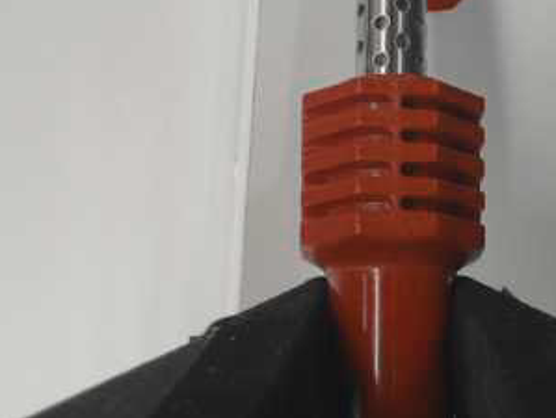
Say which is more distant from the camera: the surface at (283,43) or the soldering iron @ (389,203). the surface at (283,43)
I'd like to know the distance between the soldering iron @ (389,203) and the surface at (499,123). 2.5 inches
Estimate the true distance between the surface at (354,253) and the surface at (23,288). 3.1 inches
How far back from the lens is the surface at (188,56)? 8.3 inches
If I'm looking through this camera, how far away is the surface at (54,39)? 8.2 inches
